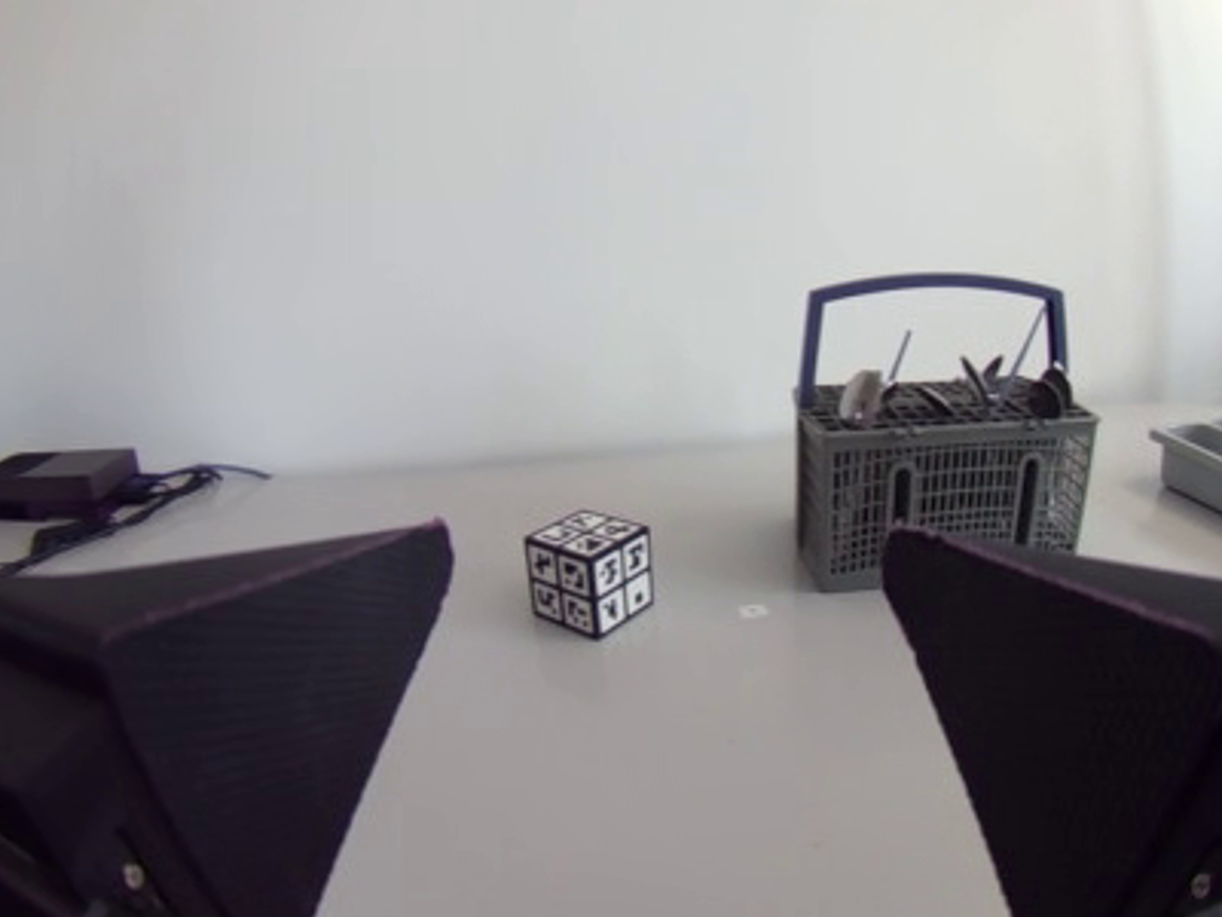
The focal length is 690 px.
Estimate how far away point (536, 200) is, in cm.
75.6
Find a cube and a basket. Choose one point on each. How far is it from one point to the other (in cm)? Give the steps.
Cube: pixel (585, 573), depth ≈ 41.6 cm
Basket: pixel (945, 484), depth ≈ 45.0 cm
Offset across the image ≈ 24.8 cm
Depth offset = 45.0 - 41.6 = 3.4 cm
Distance = √(offset across the image² + depth offset²) = √(24.8² + 3.4²) = 25.0 cm
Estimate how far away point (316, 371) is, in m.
0.749
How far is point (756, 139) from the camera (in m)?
0.784
